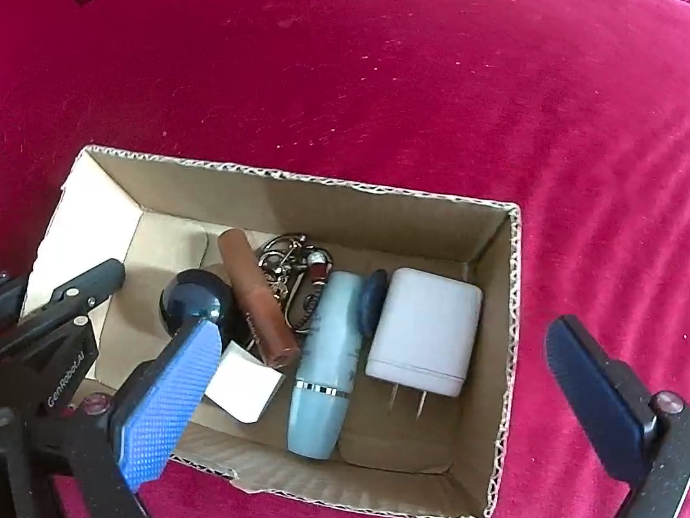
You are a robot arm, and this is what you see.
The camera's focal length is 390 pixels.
Query: the white plug charger, width
[cm]
Result: Maybe 4.2 centimeters.
Query: What distance separates the small white card from the camera? [cm]
Result: I'd estimate 15.1 centimeters.
Query: For this image, determine the depth of the white plug charger. [cm]
Result: 15.9 centimeters.
Query: Find which of the pale blue tube and the pink velvet seat cushion lies farther from the camera.
Result: The pink velvet seat cushion is deeper.
